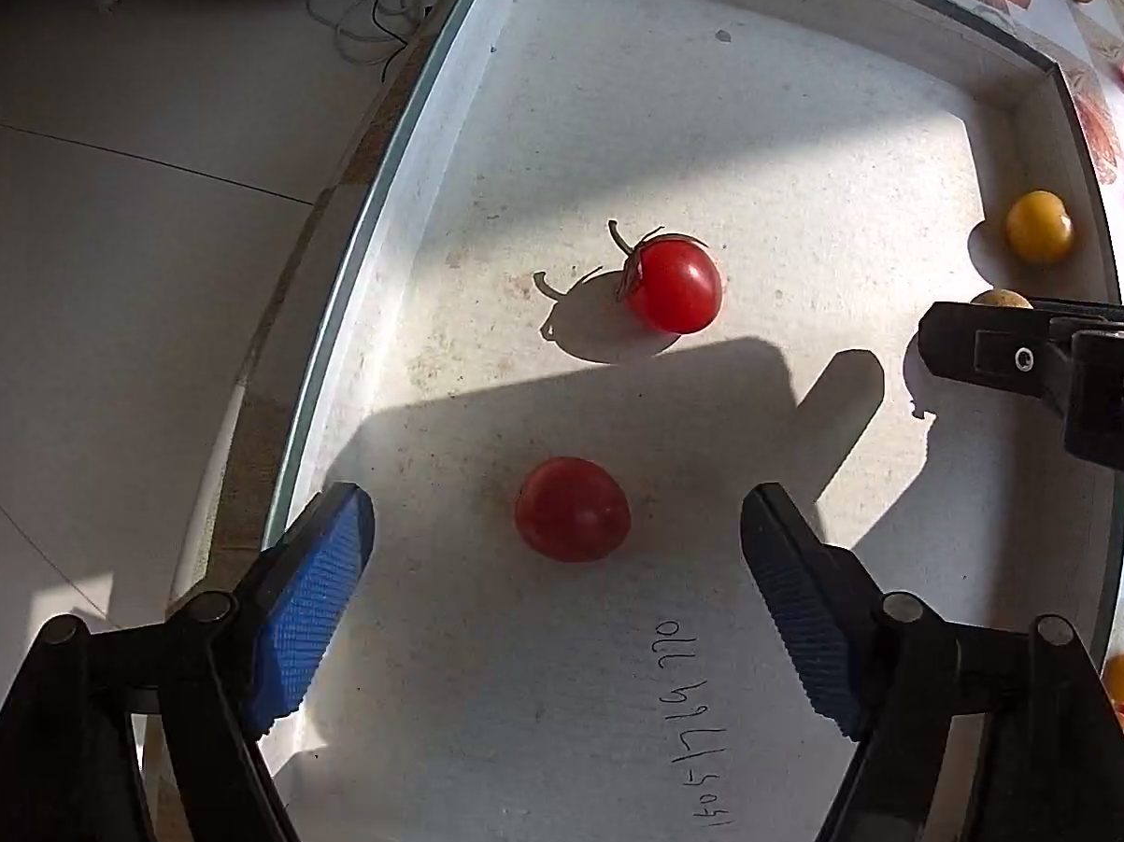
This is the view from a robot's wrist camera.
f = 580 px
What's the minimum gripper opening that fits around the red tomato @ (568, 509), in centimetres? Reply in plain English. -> About 2.4 cm.
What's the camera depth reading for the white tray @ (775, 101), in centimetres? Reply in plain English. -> Maybe 16.0 cm.
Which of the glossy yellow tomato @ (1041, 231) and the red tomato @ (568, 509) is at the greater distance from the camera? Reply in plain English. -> The glossy yellow tomato, I'd say.
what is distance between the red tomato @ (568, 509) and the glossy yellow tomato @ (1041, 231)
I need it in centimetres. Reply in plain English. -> That's roughly 16.4 cm.
